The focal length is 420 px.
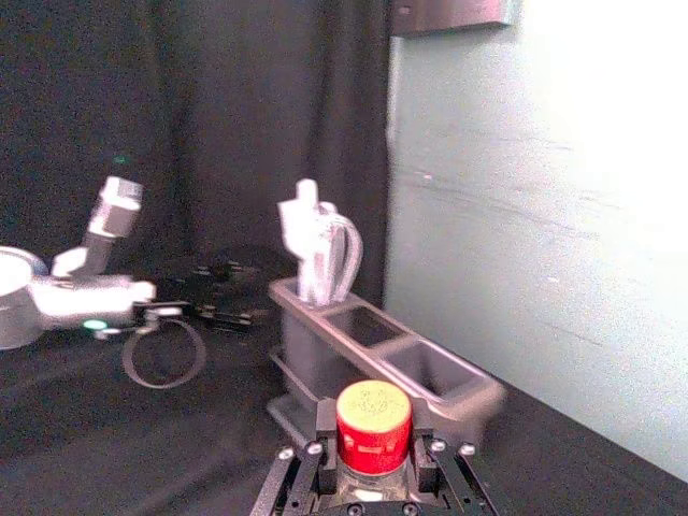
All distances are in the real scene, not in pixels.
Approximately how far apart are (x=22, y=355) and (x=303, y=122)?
0.672 meters

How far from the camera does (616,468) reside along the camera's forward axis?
1.399ft

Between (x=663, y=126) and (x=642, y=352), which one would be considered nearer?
(x=663, y=126)

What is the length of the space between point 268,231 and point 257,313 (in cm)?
53.7

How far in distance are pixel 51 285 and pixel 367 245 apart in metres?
0.744

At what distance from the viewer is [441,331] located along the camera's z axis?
1027 mm

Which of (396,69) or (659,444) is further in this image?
(396,69)

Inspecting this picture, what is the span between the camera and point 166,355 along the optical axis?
0.572 meters

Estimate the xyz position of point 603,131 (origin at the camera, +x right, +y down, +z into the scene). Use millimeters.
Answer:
(416, -204, 670)

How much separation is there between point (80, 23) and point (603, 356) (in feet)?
3.456

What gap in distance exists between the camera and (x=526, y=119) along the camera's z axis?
0.761 meters

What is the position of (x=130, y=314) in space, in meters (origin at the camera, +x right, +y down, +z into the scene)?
(-0.234, 0.061, 0.464)

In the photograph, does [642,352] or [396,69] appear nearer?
[642,352]

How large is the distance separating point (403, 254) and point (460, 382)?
30.29 inches

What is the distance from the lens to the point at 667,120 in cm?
60.5

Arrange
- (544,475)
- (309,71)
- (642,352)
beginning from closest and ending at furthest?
1. (544,475)
2. (642,352)
3. (309,71)

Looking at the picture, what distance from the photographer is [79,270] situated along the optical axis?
43.3 centimetres

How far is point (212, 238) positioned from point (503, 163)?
2.085 feet

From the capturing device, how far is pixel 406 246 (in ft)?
3.470

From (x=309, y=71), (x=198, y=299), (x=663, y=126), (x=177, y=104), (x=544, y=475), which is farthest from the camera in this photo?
(x=309, y=71)

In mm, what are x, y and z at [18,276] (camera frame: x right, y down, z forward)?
(-322, 18, 416)

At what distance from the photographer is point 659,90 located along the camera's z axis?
60.4 centimetres

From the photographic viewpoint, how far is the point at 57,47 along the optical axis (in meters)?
0.684
